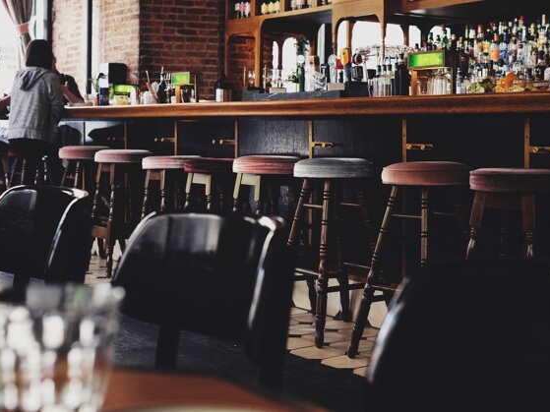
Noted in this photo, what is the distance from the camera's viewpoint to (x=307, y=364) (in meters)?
3.57

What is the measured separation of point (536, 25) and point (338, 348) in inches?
137

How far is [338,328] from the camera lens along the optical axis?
4243 millimetres

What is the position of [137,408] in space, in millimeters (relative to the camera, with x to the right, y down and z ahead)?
(-140, 206, 866)

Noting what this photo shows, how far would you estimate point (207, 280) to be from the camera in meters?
1.56

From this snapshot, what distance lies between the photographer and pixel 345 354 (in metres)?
3.74

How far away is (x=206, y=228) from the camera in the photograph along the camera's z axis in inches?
62.4

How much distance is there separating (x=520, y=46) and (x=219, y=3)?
3.70 m

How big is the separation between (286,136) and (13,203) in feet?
9.50

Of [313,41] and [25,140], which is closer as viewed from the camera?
[25,140]

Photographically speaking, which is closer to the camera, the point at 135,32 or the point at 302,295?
the point at 302,295

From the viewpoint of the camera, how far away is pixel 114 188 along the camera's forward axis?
5.57 m

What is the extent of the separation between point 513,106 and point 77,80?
22.5 ft

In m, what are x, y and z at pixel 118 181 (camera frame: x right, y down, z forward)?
(-1.05, -0.17, 5.72)

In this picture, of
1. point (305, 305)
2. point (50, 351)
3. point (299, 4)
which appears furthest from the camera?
point (299, 4)

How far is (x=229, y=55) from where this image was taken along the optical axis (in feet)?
29.2

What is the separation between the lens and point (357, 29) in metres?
9.52

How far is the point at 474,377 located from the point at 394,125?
10.6 feet

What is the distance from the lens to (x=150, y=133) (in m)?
6.26

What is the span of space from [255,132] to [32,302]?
4.52 m

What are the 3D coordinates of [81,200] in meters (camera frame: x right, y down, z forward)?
(-0.44, -0.01, 1.95)

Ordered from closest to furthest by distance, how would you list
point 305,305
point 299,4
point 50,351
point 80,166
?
point 50,351, point 305,305, point 80,166, point 299,4
